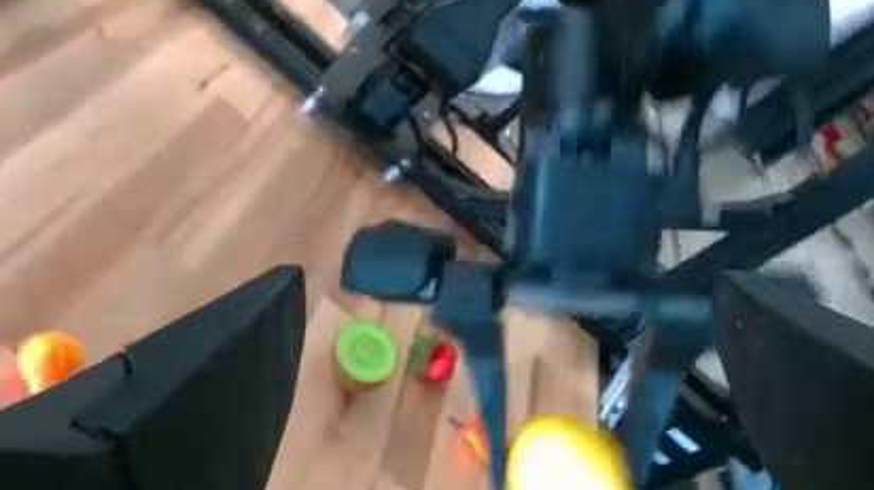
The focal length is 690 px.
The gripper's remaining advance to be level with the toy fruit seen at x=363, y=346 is 32.9 cm.
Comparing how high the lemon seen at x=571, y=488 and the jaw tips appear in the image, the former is lower.
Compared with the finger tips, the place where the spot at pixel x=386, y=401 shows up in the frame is lower.
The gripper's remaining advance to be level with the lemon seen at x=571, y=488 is 10.2 cm.
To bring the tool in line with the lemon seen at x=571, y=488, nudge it right.
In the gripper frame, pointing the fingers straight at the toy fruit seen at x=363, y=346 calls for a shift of 7.0 cm to the left and 21.9 cm down.
